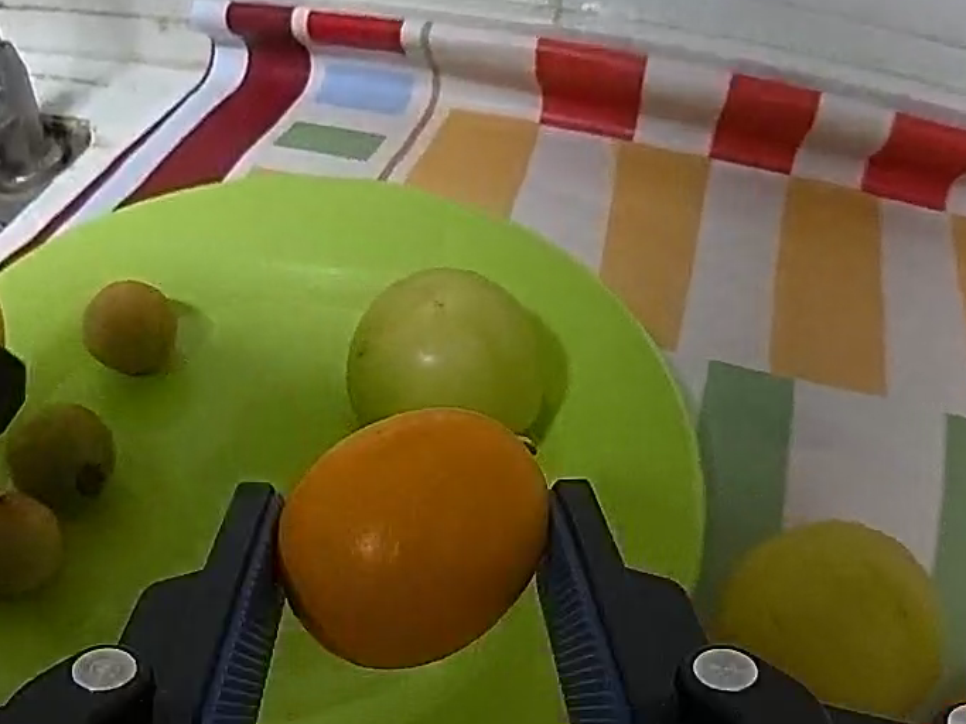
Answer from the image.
Operator: To drag the orange seen at x=417, y=525 away from the yellow-green fruit seen at x=826, y=603, should I pull it rightward in the picture?
Robot: No
Operator: Would the yellow-green fruit seen at x=826, y=603 be left of centre in a horizontally flipped copy of this image?
Robot: Yes
